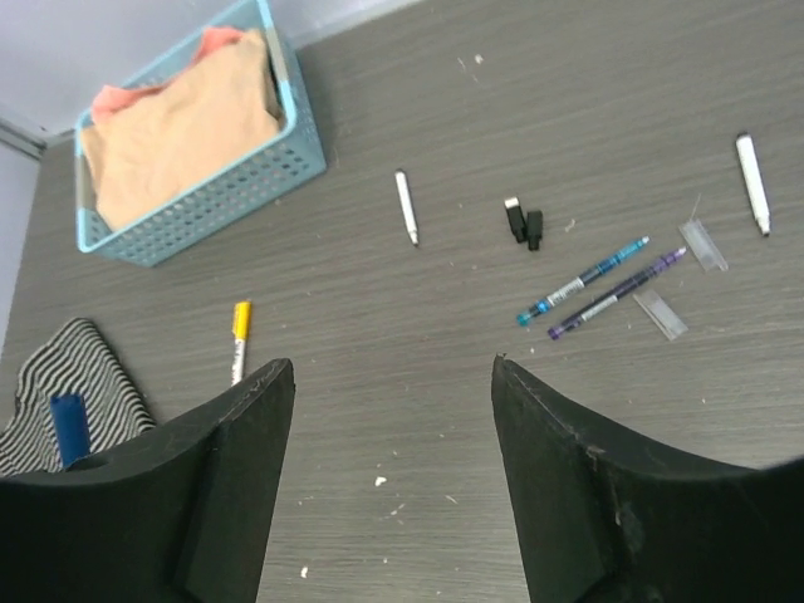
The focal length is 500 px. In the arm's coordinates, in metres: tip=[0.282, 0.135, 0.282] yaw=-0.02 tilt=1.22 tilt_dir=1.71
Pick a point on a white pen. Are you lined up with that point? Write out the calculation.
White pen: pixel (746, 151)
Where the gripper would land if lowered vertically: (529, 428)
Offset right in the picture ~ 0.180 m
Offset up in the picture ~ 0.199 m
Picture right, in the arm's axes = (cos(yaw), sin(yaw)) = (cos(-0.02), sin(-0.02)) = (1.000, -0.020)
Picture up, in the arm's axes = (-sin(yaw), cos(yaw)) = (0.020, 1.000)
Move = offset right * picture right + offset up * picture up = 0.180 * (1.000, -0.020) + 0.199 * (0.020, 1.000) = (0.184, 0.195) m
Goal = tip + move = (0.282, 0.135) + (0.184, 0.195) = (0.466, 0.330) m
Length of the move = sqrt(0.184**2 + 0.195**2) = 0.268 m
Lined up (within 0.02 m)? 0.268 >= 0.02, so no
